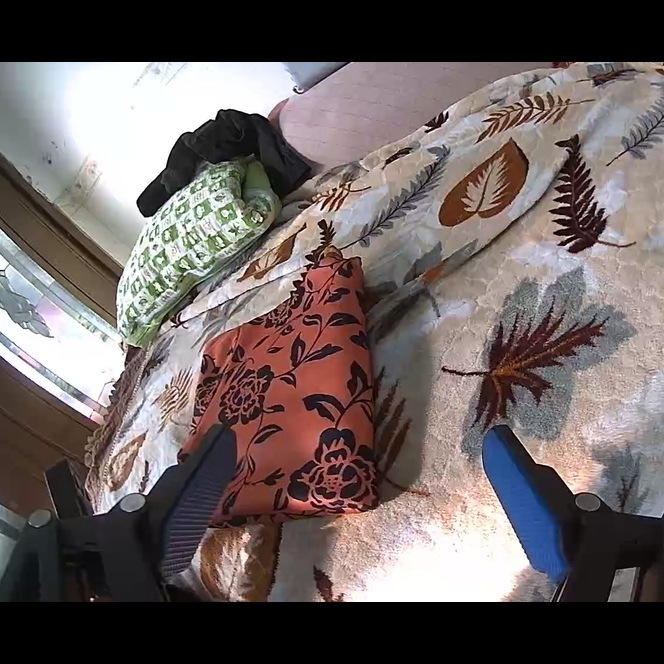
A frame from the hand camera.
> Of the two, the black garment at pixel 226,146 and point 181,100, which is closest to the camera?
the black garment at pixel 226,146
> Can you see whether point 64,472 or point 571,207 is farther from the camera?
point 571,207
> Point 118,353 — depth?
~119.6cm
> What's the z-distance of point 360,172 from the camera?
~65.5cm
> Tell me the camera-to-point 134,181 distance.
~106.9cm
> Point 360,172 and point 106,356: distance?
~108.7cm
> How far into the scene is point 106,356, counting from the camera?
~114.6cm
